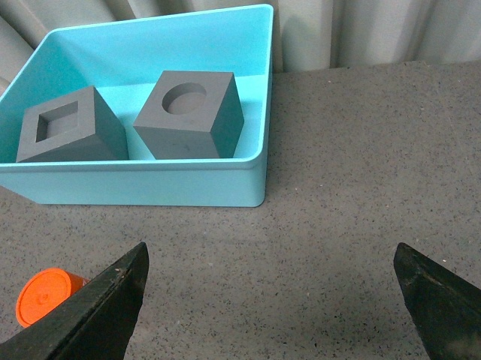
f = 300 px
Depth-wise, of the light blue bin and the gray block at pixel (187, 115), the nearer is the gray block.
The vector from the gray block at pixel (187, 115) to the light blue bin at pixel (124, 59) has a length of 8.5 in.
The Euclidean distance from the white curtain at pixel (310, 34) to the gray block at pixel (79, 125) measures 12.2 in.
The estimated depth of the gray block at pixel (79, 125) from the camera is 12.9 in.
